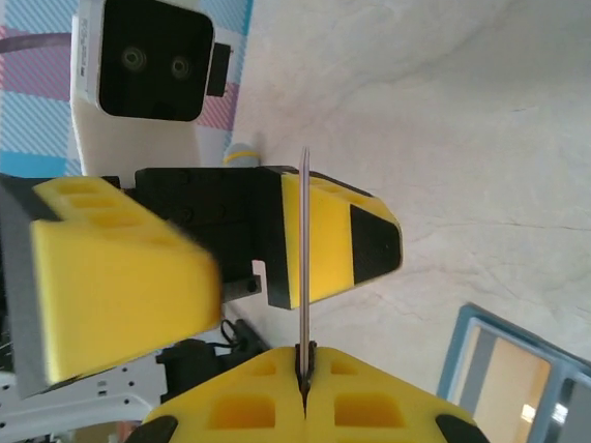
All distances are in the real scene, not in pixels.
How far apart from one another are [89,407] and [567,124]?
0.488 metres

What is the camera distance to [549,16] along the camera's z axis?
0.267 metres

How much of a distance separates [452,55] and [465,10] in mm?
35

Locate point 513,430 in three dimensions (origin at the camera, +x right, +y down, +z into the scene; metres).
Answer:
(0.144, 0.137, 0.265)

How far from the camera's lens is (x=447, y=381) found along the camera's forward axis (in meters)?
0.312

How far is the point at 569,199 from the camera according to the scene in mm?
252

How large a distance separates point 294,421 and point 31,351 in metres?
0.067

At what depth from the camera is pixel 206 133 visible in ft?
2.471

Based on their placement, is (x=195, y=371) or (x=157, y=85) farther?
(x=195, y=371)

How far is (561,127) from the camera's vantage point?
0.258 metres

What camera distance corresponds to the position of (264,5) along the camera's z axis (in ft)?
2.098

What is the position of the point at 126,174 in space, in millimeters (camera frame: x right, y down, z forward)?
(-66, -18, 159)

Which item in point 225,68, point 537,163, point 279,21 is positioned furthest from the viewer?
point 279,21

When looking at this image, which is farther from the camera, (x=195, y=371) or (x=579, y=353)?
(x=195, y=371)

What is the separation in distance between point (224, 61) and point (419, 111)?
0.235 metres

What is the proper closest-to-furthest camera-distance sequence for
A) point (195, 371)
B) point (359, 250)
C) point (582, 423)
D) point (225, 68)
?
point (359, 250), point (225, 68), point (582, 423), point (195, 371)

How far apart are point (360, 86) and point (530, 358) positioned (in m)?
0.299

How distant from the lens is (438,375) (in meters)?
0.329

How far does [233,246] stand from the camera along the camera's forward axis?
182mm

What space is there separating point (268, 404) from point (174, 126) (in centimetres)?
12.4

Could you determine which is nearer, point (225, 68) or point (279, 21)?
point (225, 68)

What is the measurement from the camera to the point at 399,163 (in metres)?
0.377

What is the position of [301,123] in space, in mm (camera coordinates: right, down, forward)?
(8, -127, 526)
